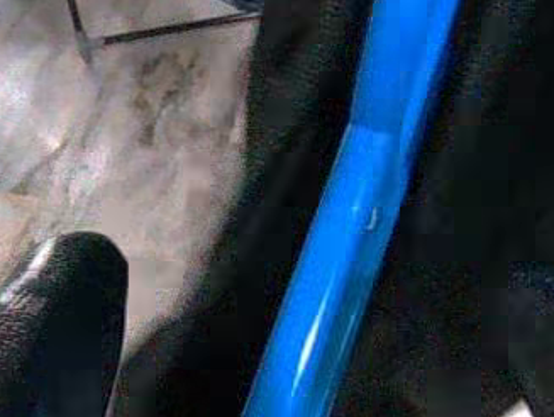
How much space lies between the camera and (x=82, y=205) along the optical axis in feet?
3.86

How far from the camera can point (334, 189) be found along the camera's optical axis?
103mm

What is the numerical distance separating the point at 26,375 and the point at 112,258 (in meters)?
0.04

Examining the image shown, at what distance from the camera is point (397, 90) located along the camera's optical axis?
0.10 metres

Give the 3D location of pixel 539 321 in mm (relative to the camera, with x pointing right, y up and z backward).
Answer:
(35, -15, -90)

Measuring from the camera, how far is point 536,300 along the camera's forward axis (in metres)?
0.09

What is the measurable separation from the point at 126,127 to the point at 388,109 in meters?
1.25

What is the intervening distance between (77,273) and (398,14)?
59 millimetres

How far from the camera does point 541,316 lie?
0.294ft

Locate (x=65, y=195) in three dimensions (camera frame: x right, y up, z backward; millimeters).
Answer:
(-371, 22, -1198)

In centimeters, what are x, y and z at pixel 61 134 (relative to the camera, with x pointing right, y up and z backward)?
(-41.1, 14.0, -130.8)

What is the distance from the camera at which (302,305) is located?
9.9 cm

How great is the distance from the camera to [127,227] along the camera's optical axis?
1140 mm

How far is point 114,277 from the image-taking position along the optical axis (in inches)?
4.05

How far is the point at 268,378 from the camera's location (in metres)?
0.09
